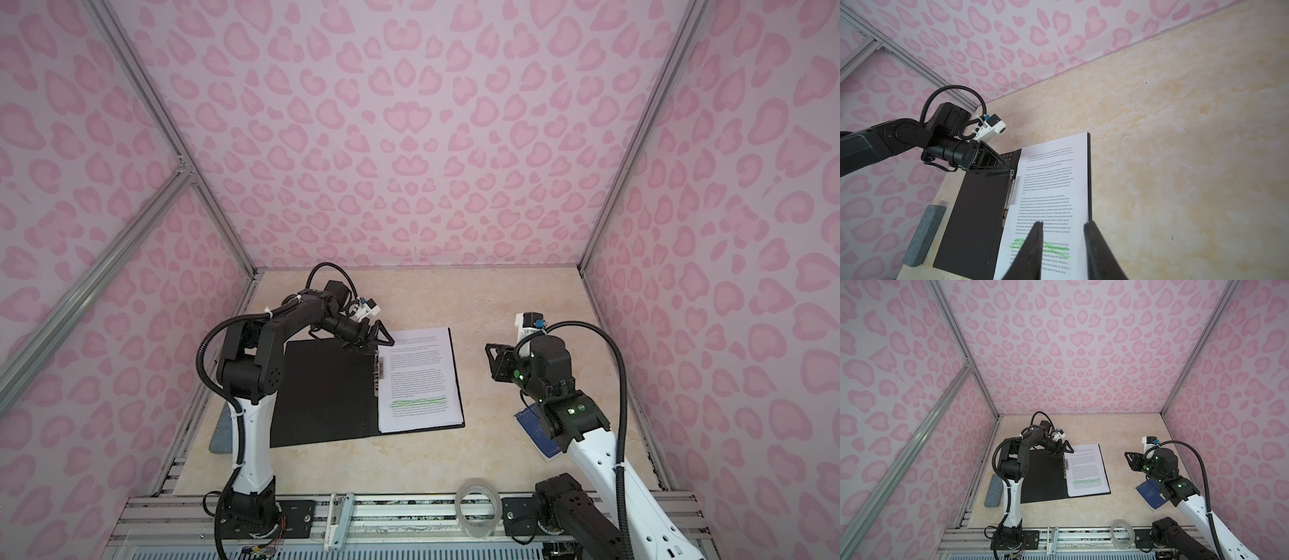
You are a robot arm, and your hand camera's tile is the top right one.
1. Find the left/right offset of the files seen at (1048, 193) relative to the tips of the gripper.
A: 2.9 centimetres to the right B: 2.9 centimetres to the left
B
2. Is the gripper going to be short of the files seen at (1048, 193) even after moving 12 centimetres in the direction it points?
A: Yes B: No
A
